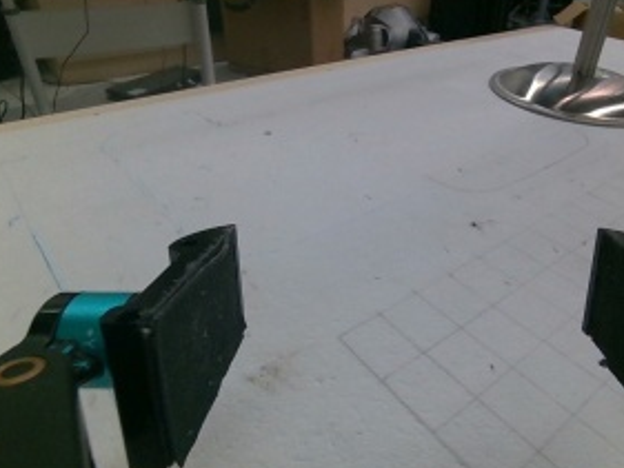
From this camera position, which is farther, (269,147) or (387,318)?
(269,147)

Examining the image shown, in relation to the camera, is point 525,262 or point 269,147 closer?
point 525,262

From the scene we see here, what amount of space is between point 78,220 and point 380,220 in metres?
0.14

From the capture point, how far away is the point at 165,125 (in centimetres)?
33.3

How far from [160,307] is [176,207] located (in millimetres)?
186

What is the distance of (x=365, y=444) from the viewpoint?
13.9cm

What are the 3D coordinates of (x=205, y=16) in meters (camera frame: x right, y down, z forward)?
(-0.387, -0.803, 1.823)

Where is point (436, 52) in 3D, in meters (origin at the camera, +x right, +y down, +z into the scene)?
(0.134, -0.195, 0.504)

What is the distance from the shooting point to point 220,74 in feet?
8.07

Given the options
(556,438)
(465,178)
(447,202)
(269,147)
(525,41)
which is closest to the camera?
(556,438)

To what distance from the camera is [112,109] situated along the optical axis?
357 millimetres

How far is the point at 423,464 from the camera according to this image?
0.13 meters

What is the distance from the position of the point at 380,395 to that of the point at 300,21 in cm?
223.6

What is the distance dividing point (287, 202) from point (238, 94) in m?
0.17

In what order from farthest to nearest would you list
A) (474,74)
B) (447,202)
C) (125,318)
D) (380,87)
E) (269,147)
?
(474,74) → (380,87) → (269,147) → (447,202) → (125,318)

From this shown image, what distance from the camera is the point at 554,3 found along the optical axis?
10.746 feet

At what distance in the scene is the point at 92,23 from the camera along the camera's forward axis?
69.24 inches

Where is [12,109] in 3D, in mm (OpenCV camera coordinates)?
(-975, -409, 1693)

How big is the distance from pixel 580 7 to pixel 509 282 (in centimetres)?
282.2

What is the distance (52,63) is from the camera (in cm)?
228.4

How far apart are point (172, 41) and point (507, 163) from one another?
73.30 inches

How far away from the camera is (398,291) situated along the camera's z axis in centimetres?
19.3

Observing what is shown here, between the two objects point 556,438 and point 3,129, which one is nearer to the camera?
point 556,438
